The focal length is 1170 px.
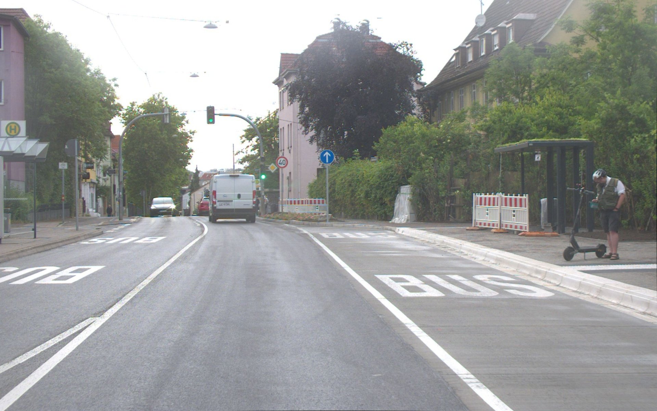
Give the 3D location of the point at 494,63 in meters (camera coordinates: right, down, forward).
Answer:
(8.39, -6.84, 58.47)

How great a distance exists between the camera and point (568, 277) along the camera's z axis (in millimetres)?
18220

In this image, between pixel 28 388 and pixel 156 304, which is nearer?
pixel 28 388

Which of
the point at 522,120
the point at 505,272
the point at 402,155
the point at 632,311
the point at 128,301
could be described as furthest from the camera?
the point at 402,155

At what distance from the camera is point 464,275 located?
65.5 feet

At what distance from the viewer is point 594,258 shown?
855 inches

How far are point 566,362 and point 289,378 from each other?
2.62 m

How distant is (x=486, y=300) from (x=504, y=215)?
1793 centimetres

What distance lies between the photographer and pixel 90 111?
2560 inches

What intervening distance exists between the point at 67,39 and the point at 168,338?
5583 centimetres

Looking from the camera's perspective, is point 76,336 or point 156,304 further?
point 156,304

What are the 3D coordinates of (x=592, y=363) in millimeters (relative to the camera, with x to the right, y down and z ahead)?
(2339, 1413, 10305)

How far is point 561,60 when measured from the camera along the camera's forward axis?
42.6 metres

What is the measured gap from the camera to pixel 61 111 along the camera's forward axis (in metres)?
64.5

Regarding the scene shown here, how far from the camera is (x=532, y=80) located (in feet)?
161

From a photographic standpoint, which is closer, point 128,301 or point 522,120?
point 128,301

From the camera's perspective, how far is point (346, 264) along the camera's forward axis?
22.9m

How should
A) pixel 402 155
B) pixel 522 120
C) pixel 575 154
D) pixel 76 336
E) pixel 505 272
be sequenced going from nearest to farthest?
pixel 76 336, pixel 505 272, pixel 575 154, pixel 522 120, pixel 402 155

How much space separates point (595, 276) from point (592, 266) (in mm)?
2418

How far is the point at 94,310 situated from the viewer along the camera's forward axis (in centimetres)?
1473

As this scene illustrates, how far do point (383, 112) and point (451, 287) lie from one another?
4828 centimetres

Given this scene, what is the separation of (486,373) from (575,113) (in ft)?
103

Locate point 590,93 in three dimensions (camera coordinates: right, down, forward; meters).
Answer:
(8.98, -3.63, 39.83)
